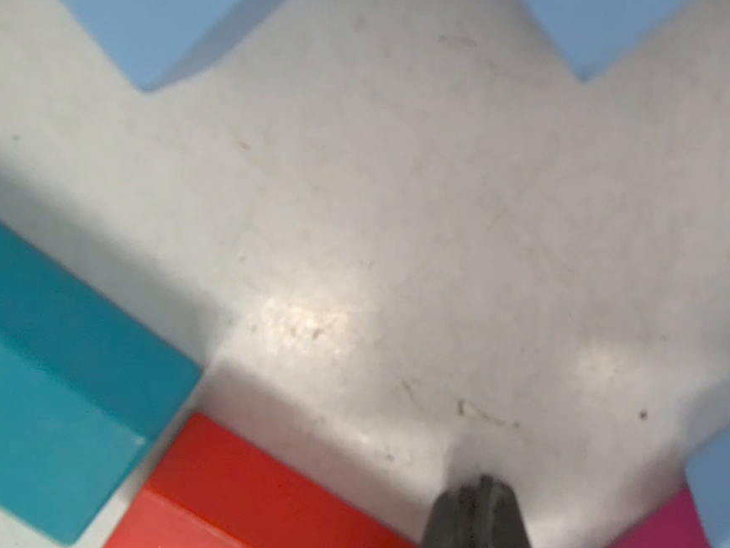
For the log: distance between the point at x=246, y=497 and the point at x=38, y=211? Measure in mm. A straight line from the point at x=246, y=497 to the point at x=38, y=211 would be 49 mm long.
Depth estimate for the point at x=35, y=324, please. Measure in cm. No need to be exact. The point at x=35, y=324 sits 8 cm from the camera.
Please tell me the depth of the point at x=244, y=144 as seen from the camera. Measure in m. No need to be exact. The point at x=244, y=144 is at a depth of 0.08 m.
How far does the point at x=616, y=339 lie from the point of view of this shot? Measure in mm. The distance between the lens and the point at x=616, y=339 is 79 mm.
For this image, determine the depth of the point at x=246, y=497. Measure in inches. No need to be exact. The distance from the camera to the point at x=246, y=497 is 4 in.
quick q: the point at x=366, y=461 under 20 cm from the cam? Yes.
